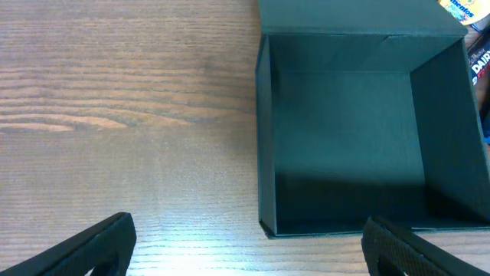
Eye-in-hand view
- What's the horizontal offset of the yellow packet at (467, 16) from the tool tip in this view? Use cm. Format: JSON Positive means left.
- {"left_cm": -26.5}
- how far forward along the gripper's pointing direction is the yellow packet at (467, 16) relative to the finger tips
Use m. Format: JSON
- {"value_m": 0.261}
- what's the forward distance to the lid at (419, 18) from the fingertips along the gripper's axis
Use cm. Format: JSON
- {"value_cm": 20.9}
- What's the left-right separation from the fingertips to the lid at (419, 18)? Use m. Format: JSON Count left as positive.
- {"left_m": -0.176}
